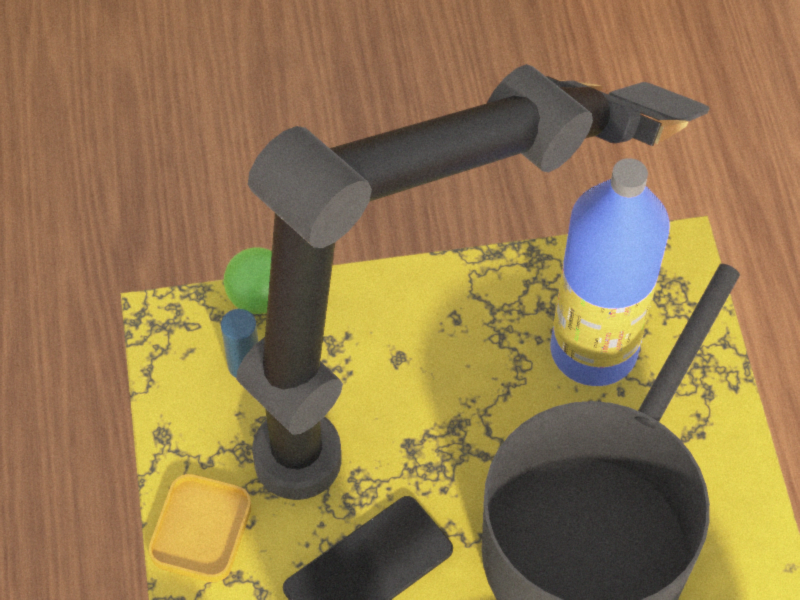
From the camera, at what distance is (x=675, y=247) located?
6.074 ft

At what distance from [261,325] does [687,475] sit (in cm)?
45.8

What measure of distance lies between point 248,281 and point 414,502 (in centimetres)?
27.3

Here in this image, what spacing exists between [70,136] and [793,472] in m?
1.210

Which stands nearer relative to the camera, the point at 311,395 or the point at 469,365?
the point at 311,395

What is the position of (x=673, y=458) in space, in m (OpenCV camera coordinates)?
(0.251, 0.145, 1.640)

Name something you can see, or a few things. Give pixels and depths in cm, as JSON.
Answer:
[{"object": "phone", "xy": [375, 558], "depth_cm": 167.0}, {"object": "tray", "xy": [200, 528], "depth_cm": 169.0}]

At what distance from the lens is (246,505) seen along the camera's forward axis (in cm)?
170.1

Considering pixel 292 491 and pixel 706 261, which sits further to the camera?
pixel 706 261

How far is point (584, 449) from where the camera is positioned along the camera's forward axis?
171.0cm

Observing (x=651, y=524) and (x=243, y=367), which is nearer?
(x=243, y=367)

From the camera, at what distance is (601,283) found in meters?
1.602

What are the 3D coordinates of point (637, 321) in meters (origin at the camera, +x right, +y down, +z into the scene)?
(0.223, 0.020, 1.677)

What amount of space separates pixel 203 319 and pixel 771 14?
145.6 cm

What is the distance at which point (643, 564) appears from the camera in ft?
5.486

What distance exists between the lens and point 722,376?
1.776m

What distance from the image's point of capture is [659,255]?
5.211 feet

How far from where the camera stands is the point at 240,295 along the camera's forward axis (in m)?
1.764
